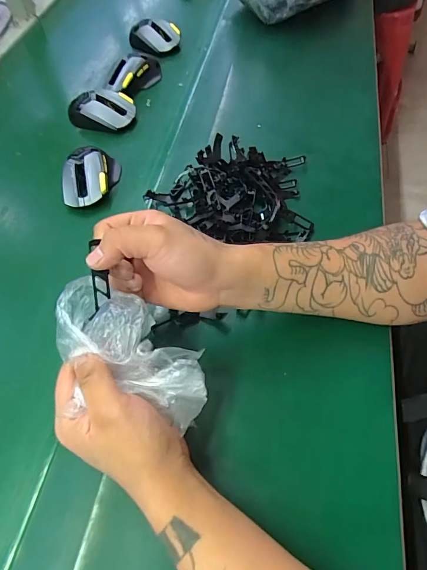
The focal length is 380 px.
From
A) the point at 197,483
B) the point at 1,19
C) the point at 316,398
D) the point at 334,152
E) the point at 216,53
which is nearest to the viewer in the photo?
the point at 197,483

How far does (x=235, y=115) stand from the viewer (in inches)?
22.73

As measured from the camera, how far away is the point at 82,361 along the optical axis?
0.923ft

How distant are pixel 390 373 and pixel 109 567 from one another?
0.299 metres

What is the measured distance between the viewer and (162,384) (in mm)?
291

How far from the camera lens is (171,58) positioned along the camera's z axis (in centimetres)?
68.6

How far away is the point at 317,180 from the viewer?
0.525 meters

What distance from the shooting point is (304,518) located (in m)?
0.308

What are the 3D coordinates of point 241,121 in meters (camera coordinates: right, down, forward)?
(0.042, -0.248, 0.570)

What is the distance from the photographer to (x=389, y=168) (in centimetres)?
147.0

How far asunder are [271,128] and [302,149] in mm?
60

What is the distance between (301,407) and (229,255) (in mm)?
166

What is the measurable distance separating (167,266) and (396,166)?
1460mm

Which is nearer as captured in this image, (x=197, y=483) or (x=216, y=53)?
(x=197, y=483)

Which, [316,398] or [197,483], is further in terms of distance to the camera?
[316,398]

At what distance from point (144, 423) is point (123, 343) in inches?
2.37

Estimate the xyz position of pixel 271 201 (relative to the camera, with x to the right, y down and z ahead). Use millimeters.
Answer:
(70, -101, 455)

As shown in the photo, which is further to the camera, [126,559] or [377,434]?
[377,434]

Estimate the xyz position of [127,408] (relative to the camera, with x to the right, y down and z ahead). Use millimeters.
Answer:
(-61, 87, 264)

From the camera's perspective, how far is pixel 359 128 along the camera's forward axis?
578 millimetres

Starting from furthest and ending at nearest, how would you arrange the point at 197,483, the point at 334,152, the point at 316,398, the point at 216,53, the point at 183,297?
the point at 216,53, the point at 334,152, the point at 316,398, the point at 183,297, the point at 197,483

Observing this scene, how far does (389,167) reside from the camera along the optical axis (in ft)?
4.821

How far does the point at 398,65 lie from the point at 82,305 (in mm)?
1463
